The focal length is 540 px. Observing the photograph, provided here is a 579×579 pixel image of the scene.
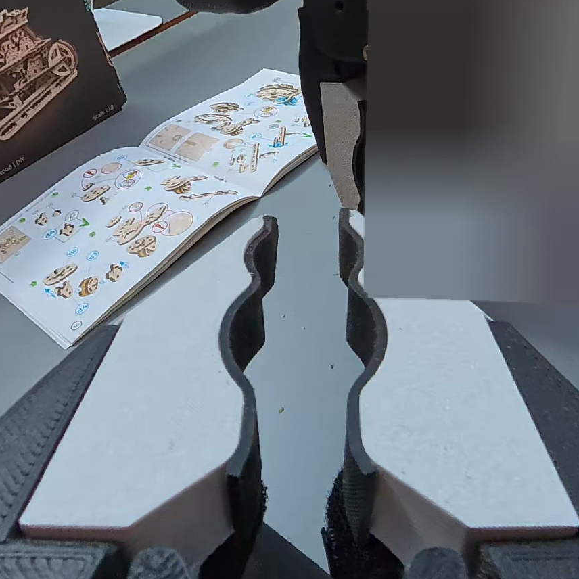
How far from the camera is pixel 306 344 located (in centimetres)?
27.0

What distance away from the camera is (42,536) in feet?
0.22

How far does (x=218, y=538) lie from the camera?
0.08m

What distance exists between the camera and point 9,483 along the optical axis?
0.07 metres
